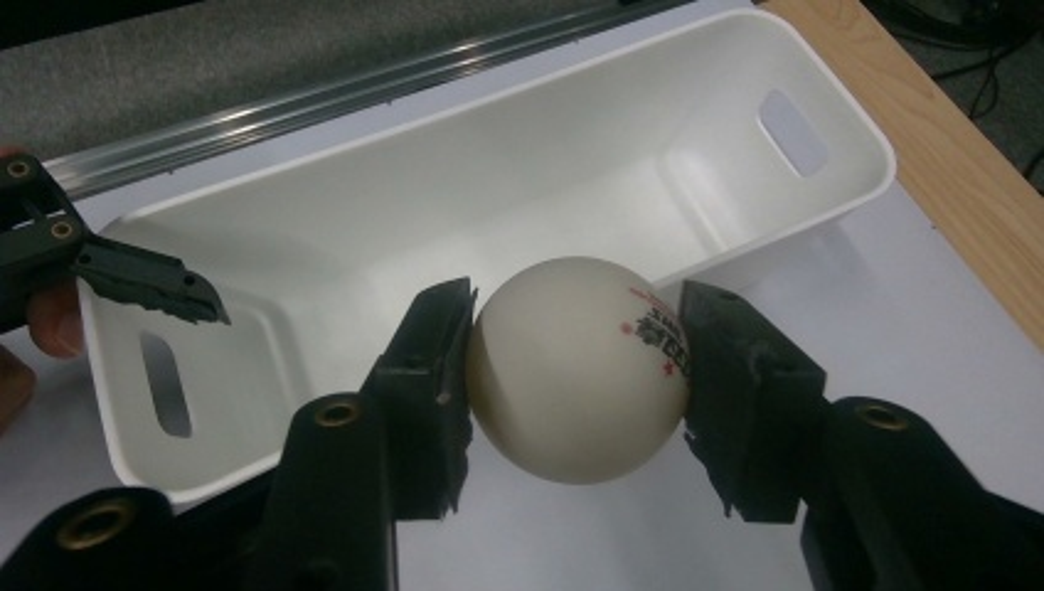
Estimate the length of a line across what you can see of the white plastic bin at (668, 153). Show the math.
Real size: about 27.6 cm
Opposite edges: (96, 387), (820, 65)
Size in pixels = sqrt((820 - 96)^2 + (387 - 65)^2) = 792 px
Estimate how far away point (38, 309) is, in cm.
17.2
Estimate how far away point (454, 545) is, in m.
0.23
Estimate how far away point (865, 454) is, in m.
0.06
